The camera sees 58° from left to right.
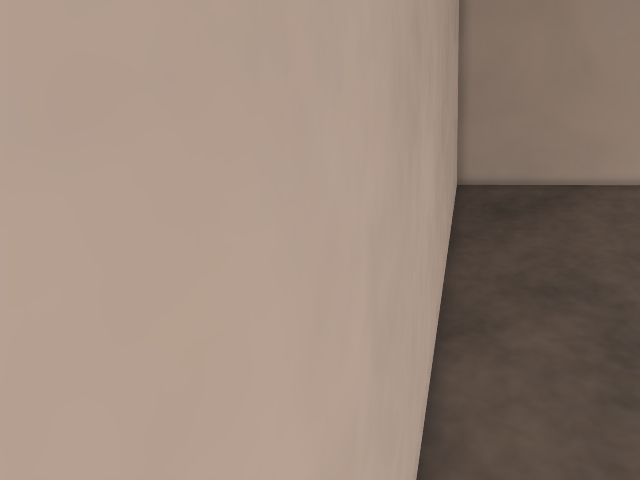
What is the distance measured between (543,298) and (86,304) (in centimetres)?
138.1

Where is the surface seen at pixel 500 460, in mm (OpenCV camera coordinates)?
(292, 357, 937)

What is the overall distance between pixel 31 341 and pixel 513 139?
2.09 metres

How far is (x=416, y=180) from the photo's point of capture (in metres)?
0.80

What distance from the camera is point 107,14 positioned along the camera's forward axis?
13.5cm

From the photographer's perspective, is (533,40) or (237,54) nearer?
(237,54)

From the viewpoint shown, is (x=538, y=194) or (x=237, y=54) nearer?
(x=237, y=54)

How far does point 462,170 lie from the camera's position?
2.13 metres

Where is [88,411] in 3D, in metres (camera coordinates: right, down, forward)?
(-0.053, 0.039, 0.132)

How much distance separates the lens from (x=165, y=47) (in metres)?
0.16

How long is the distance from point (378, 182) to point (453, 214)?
57.01 inches

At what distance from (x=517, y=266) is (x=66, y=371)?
152.2 cm

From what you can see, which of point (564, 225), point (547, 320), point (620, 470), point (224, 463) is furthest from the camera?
point (564, 225)

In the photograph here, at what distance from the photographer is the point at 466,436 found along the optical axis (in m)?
0.99

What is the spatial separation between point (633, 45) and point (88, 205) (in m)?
2.08

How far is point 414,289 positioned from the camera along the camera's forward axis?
2.659ft

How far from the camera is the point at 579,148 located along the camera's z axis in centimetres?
199.2

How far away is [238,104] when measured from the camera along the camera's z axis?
0.685ft

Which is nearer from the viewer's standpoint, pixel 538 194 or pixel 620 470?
pixel 620 470

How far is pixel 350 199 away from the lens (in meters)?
0.39

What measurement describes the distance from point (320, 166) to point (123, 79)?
183mm

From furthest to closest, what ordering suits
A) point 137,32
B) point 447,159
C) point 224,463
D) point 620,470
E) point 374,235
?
point 447,159, point 620,470, point 374,235, point 224,463, point 137,32

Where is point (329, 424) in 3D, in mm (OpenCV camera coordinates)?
(6, 113, 354)
